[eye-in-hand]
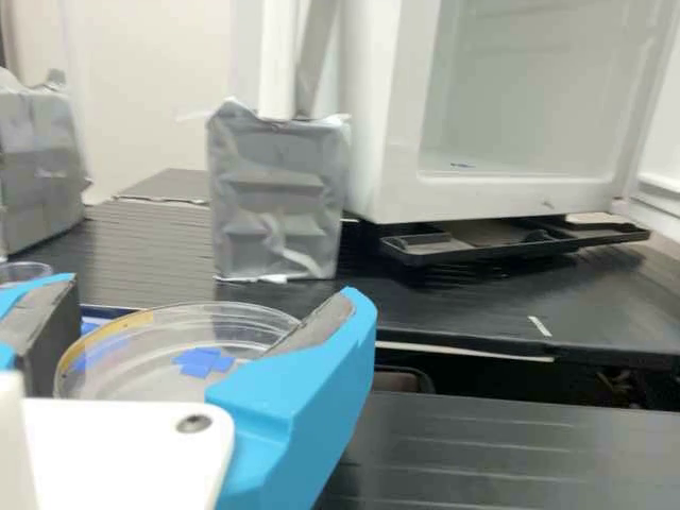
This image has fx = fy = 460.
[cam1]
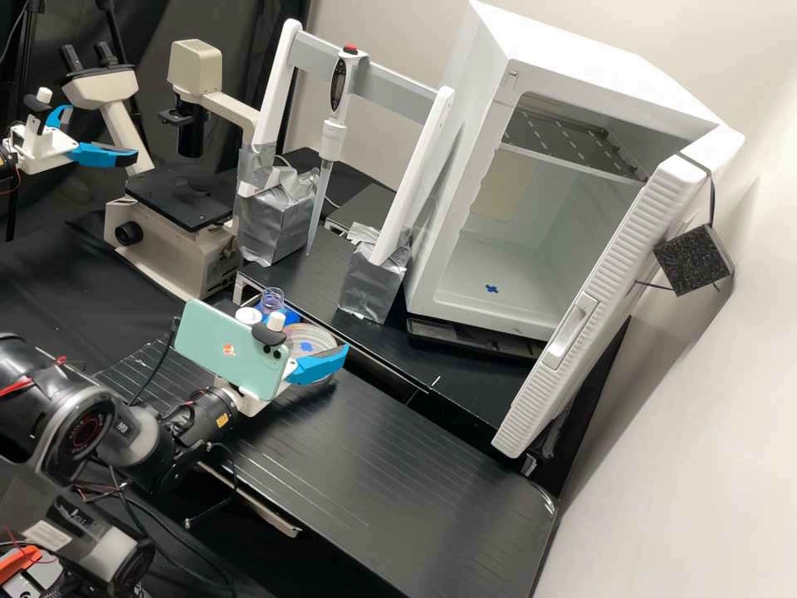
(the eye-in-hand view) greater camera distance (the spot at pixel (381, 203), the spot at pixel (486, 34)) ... the spot at pixel (486, 34)
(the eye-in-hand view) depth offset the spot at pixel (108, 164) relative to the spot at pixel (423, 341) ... 68 centimetres
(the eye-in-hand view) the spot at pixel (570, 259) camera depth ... 43 centimetres
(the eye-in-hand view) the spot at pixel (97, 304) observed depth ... 29 centimetres
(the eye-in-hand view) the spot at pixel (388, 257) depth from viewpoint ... 40 centimetres
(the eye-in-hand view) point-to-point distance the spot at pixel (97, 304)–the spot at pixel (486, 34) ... 55 centimetres
